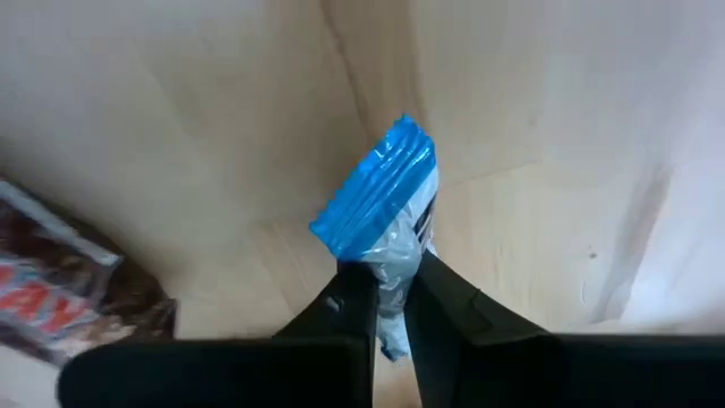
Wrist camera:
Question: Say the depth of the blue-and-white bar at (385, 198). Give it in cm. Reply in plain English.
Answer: About 8.4 centimeters.

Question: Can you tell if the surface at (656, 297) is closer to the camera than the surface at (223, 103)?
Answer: Nope.

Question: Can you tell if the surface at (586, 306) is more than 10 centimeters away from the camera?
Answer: Yep.

